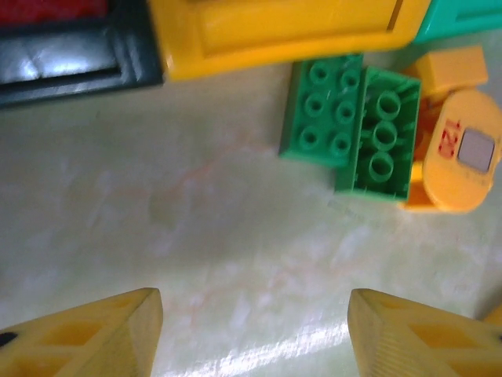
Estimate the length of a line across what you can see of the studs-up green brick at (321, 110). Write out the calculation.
Real span ≈ 5.2 cm
Opposite edges: (313, 162), (330, 58)
Span in the image = √((330 − 313)² + (162 − 58)²) = 105 px
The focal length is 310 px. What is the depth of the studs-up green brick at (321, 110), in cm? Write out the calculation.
Distance = focal length × real span ÷ span in the image = 310 × 5.2 ÷ 105 = 15.4 cm
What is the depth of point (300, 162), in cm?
16.8
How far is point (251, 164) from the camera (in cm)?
16.3
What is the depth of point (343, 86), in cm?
14.9
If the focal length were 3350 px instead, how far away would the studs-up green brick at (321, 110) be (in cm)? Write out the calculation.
Distance = focal length × real span ÷ span in the image = 3350 × 5.2 ÷ 105 = 165.9 cm
